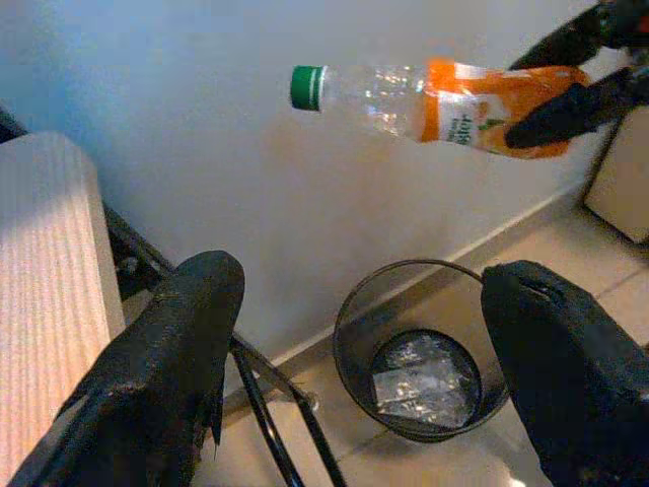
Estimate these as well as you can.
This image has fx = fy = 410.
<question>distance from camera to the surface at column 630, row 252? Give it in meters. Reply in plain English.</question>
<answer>The surface at column 630, row 252 appears at a camera distance of 0.868 m.</answer>
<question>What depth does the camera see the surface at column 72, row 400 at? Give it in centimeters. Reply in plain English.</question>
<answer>The range from the camera to the surface at column 72, row 400 is 5.8 cm.</answer>
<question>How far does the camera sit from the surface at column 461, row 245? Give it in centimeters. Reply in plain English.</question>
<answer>The distance from the camera to the surface at column 461, row 245 is 81.3 cm.</answer>
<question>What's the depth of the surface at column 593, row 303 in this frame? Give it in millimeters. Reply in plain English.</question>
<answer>The z-distance from the camera to the surface at column 593, row 303 is 74 mm.</answer>
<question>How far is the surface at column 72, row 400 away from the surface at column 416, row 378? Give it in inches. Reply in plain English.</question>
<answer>As the crow flies, the surface at column 72, row 400 to the surface at column 416, row 378 is 29.5 in.</answer>
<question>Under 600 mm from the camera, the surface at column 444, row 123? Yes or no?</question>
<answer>Yes</answer>
